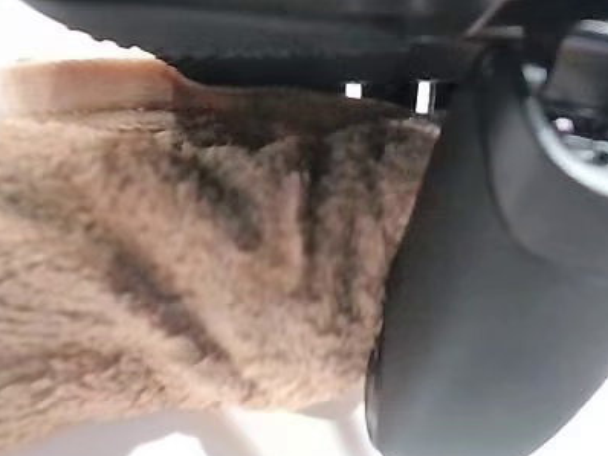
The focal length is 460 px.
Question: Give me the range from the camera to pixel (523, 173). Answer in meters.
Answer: 0.055

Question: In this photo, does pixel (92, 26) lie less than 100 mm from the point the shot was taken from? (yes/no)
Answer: Yes.

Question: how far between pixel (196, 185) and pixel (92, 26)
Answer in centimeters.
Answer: 3.2

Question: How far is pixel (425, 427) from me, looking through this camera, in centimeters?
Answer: 8.8

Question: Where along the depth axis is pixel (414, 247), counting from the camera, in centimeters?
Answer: 7.9

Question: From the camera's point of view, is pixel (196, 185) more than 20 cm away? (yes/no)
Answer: No.

